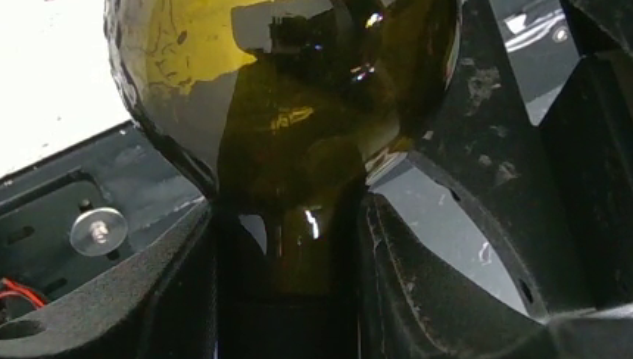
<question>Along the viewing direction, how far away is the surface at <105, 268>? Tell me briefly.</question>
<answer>Approximately 36.3 cm.</answer>
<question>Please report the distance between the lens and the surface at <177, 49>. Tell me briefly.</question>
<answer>That's 10.7 cm.</answer>
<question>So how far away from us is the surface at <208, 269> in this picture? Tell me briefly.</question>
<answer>The surface at <208, 269> sits about 11.7 cm away.</answer>
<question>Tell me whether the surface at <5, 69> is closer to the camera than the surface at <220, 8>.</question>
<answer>No.</answer>
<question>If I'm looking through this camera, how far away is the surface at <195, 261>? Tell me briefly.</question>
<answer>The depth is 10.6 cm.</answer>
